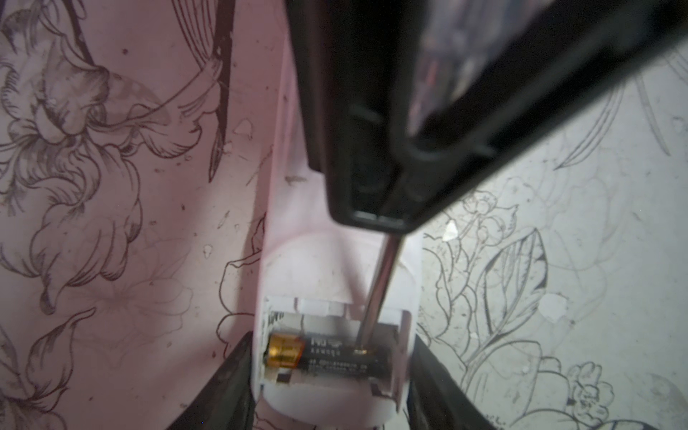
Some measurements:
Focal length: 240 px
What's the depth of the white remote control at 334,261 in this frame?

7.9 cm

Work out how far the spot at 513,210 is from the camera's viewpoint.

9.9 cm

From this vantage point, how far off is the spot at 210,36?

9.7 cm

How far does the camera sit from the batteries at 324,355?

8.8 cm

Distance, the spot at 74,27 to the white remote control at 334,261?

13.4 cm

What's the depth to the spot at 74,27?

9.6 cm

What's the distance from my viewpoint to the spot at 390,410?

8.4 cm

